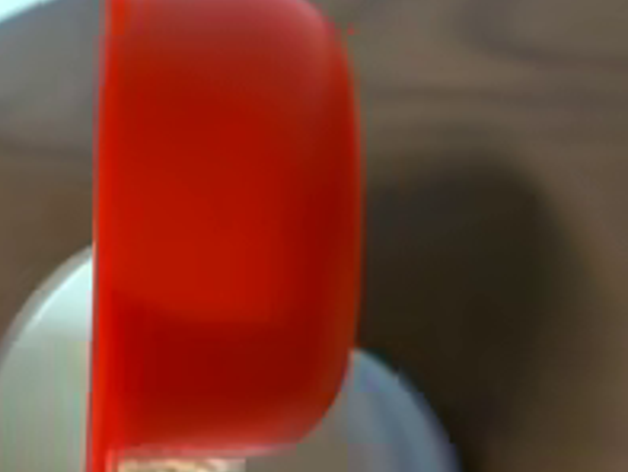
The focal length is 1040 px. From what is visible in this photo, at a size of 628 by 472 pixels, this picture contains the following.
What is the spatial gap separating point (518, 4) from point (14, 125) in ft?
1.425

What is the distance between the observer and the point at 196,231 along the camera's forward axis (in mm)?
95

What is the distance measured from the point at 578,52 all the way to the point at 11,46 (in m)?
0.532

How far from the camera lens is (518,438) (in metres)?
0.341

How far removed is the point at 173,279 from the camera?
9.4 cm

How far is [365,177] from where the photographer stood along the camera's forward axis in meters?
0.433

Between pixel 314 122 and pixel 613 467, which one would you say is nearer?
pixel 314 122

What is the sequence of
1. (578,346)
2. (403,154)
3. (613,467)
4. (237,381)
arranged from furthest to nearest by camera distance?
(403,154) > (578,346) > (613,467) > (237,381)

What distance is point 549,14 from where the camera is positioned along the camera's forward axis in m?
0.391

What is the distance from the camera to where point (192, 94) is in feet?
0.324

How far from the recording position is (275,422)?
0.328 feet

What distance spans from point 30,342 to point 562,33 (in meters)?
0.221

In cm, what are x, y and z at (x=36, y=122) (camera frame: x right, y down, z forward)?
(-19.2, -7.9, 70.1)

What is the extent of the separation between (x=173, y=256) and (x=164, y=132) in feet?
0.039

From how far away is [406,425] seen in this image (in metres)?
0.345

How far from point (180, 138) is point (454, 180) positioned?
12.08 inches

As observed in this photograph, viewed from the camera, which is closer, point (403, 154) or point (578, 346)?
point (578, 346)

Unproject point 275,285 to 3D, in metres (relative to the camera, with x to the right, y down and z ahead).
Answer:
(-0.004, 0.005, 0.097)

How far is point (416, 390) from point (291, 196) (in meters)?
0.285

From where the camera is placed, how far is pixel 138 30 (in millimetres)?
102

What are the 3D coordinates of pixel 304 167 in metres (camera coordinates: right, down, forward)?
(-0.001, -0.006, 0.100)

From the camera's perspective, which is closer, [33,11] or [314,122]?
[314,122]

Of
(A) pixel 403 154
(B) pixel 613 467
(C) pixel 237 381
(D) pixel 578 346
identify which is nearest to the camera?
(C) pixel 237 381
